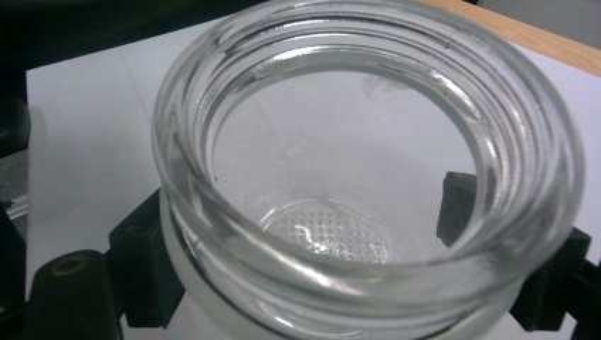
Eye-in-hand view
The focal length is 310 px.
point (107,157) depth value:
0.271 m
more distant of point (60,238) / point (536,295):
point (60,238)
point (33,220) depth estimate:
0.232 m
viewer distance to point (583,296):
0.064 m
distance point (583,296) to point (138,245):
0.094 m
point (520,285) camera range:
0.071 m
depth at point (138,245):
0.065 m
